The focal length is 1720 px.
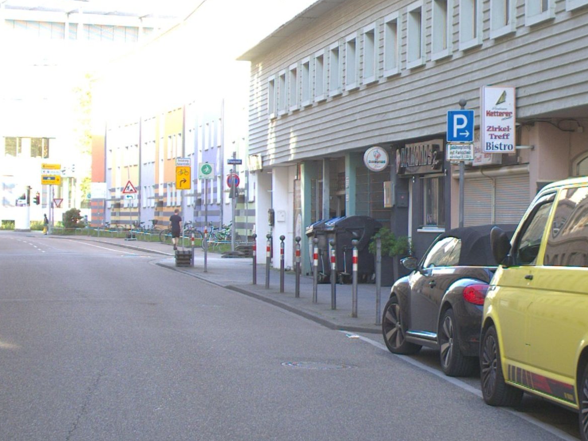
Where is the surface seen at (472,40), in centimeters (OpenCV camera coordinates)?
(303, -303, 2913)

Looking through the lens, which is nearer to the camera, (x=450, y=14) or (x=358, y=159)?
(x=450, y=14)

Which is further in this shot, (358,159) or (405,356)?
(358,159)

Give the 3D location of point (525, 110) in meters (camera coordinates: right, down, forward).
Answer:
(3.49, -1.64, 25.79)

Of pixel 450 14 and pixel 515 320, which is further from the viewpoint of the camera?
pixel 450 14

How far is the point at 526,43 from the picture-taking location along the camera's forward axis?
2618 cm

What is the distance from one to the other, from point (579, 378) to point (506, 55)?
15.9 metres

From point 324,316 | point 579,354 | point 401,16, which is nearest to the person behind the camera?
point 579,354

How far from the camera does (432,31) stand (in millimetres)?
32588

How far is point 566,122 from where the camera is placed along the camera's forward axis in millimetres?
25636

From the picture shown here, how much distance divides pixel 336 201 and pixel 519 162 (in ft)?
57.1

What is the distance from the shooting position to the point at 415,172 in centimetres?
3432

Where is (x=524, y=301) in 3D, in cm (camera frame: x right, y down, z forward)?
(181, 63, 1345)

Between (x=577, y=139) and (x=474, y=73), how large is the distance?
153 inches

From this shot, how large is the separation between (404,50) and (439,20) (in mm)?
3017

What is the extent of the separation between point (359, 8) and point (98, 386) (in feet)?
81.2

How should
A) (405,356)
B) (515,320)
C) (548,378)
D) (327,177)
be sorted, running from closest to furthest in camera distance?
(548,378) < (515,320) < (405,356) < (327,177)

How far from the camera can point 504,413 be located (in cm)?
1380

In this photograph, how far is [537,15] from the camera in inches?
1003

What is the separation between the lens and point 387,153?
3485 cm

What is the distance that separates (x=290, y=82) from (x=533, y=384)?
35.6m

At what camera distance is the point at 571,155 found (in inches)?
1010

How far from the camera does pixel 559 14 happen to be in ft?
81.5
